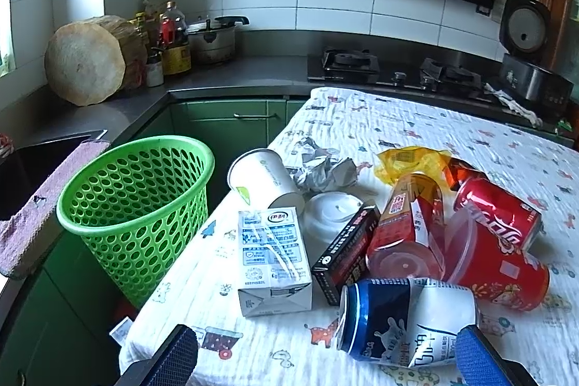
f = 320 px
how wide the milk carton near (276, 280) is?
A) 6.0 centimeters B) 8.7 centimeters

A

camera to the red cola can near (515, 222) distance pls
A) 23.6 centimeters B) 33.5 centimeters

B

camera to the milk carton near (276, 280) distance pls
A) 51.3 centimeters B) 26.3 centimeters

B

